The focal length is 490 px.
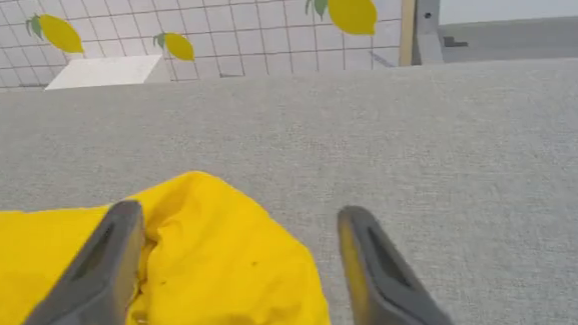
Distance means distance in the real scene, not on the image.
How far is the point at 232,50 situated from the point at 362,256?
91.2cm

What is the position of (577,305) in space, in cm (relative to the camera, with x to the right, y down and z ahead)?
(12.9, 6.5, 23.8)

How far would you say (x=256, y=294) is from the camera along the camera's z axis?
0.742 ft

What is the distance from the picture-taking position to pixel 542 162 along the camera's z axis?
312 millimetres

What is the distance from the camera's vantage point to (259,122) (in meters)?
0.375

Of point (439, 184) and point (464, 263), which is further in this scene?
point (439, 184)

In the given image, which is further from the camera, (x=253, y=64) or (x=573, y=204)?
(x=253, y=64)

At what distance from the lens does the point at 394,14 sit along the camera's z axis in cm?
87.8

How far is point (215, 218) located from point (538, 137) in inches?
8.38

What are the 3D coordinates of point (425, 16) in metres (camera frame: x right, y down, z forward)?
(0.271, -0.295, 1.046)

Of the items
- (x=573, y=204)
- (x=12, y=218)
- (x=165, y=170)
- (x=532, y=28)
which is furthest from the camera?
(x=532, y=28)

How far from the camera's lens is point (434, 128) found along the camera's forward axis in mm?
348

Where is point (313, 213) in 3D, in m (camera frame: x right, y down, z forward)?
(0.014, 0.030, 0.292)

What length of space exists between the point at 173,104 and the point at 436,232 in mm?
239

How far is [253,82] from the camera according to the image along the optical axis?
0.433 meters

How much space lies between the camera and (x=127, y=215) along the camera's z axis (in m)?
0.095

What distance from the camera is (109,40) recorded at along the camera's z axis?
988 millimetres

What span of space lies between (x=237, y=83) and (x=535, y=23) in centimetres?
84.4

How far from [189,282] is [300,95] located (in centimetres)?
21.7

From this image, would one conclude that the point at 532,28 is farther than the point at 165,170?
Yes

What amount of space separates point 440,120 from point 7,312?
11.35 inches

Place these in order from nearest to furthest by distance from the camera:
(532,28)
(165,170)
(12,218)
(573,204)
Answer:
1. (12,218)
2. (573,204)
3. (165,170)
4. (532,28)

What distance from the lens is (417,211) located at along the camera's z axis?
28.8 cm
